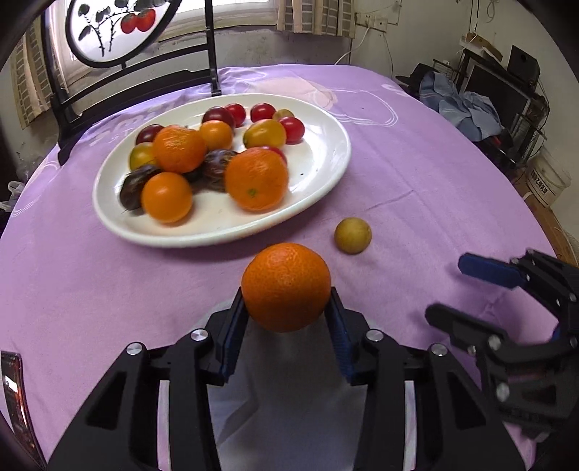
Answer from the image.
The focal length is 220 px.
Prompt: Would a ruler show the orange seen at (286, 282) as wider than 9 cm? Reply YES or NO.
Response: NO

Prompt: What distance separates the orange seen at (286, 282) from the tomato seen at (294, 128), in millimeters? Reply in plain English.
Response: Taking depth into account, the orange seen at (286, 282) and the tomato seen at (294, 128) are 174 mm apart.

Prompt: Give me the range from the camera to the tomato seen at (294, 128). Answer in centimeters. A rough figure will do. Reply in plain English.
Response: The tomato seen at (294, 128) is at a depth of 21 cm.

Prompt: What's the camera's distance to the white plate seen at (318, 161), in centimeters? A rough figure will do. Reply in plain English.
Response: Relative to the camera, the white plate seen at (318, 161) sits at a depth of 20 cm.

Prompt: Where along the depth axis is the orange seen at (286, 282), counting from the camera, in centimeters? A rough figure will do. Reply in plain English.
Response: The depth of the orange seen at (286, 282) is 9 cm.

